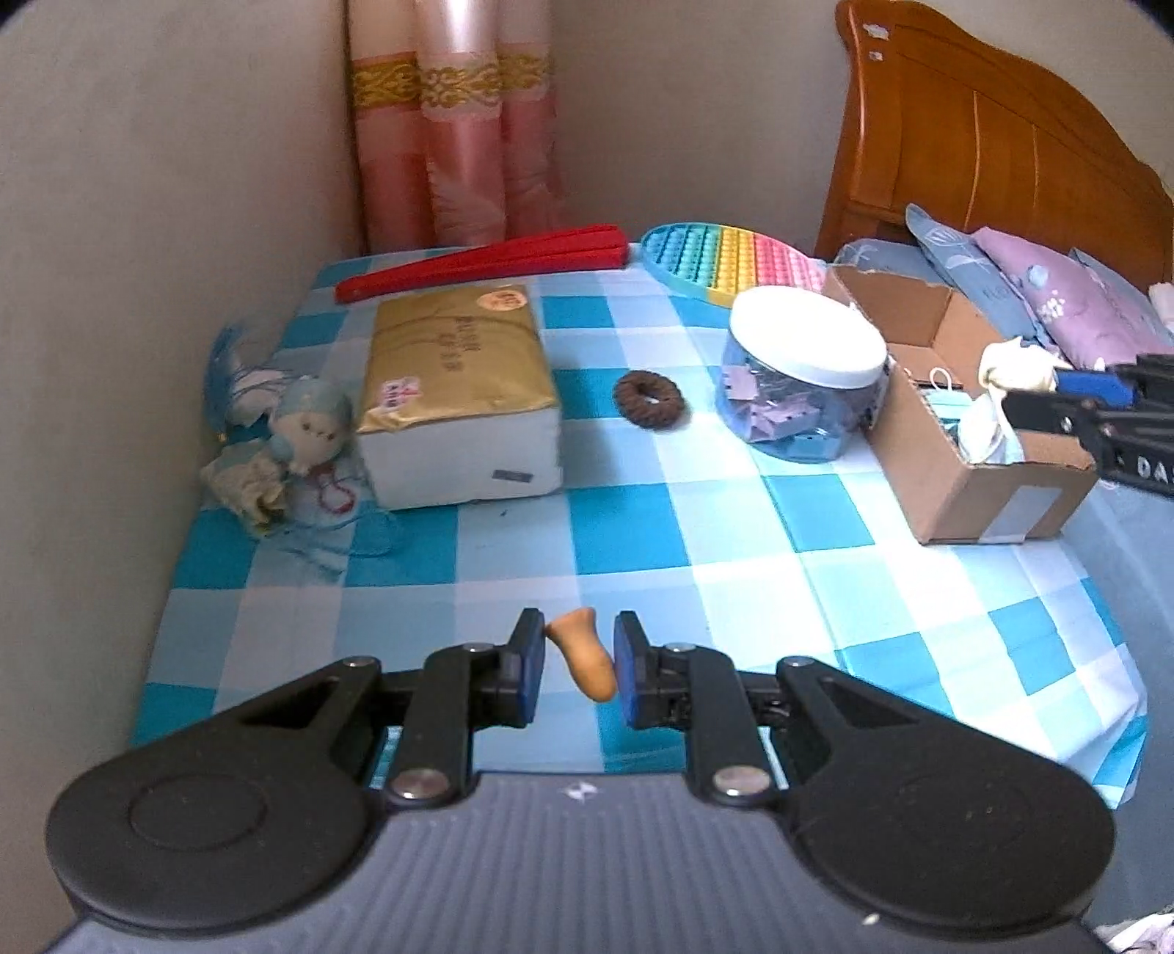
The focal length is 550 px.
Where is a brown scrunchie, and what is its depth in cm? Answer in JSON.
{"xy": [646, 398], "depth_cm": 34.8}
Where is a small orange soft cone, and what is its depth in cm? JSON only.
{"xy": [577, 637], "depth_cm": 14.3}
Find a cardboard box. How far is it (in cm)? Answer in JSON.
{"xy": [952, 501], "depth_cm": 24.4}
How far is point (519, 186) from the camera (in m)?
0.623
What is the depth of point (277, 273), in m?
0.385
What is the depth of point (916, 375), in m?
0.390
